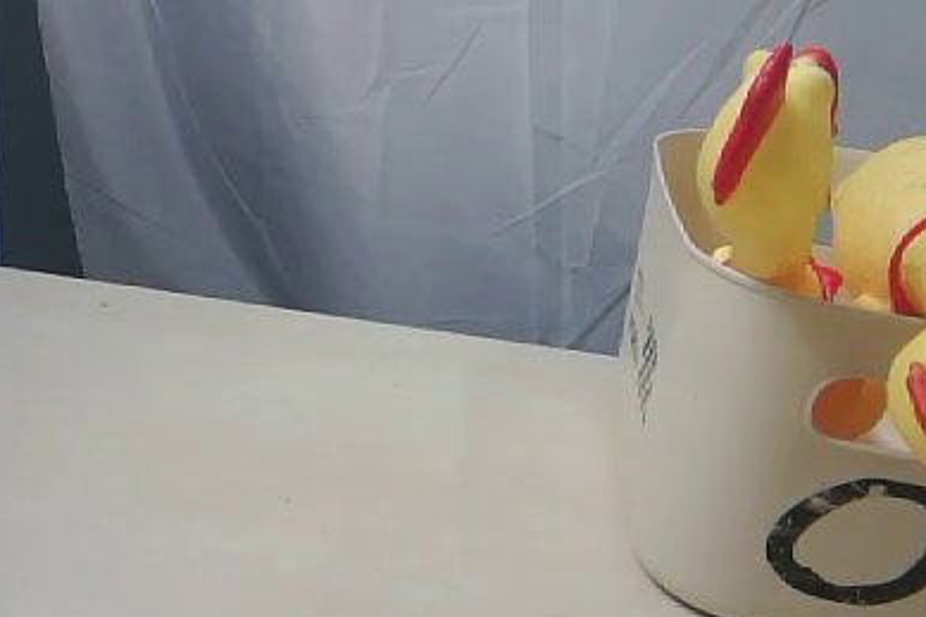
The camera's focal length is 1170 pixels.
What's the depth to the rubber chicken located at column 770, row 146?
333 millimetres
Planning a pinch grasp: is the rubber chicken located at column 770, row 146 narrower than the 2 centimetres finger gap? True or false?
false
